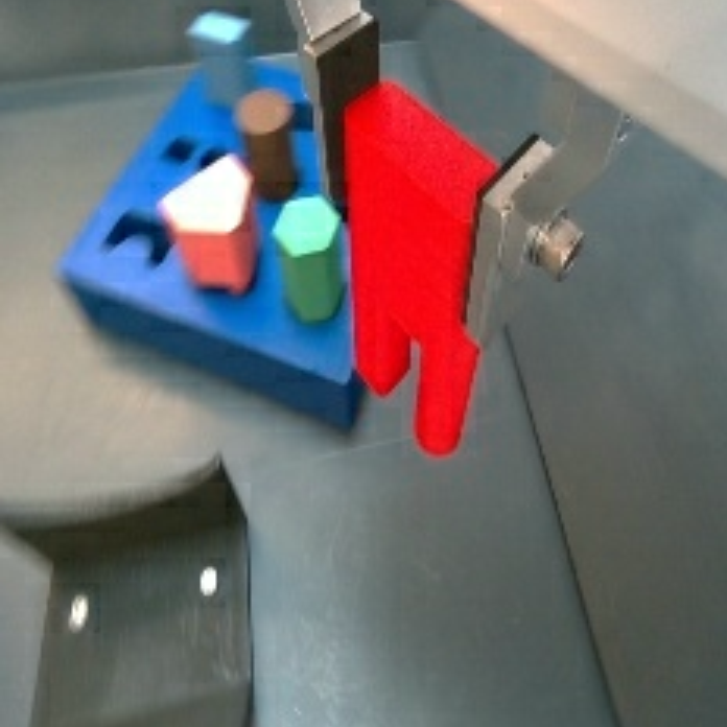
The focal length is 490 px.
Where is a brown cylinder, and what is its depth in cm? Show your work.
Position in the image: (264, 117)
Edge pixels: (245, 146), (289, 142)
Span in the image = sqrt((289 - 245)^2 + (146 - 142)^2) = 44 px
Real span: about 3.2 cm
Distance from the camera = focal length * real span / span in the image = 490 * 3.2 / 44 = 35.6 cm
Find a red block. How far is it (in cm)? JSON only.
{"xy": [415, 183], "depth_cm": 12.6}
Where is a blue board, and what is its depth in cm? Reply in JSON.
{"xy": [123, 271], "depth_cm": 35.3}
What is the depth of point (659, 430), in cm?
29.2
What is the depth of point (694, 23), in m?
0.062
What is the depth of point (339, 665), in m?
0.290
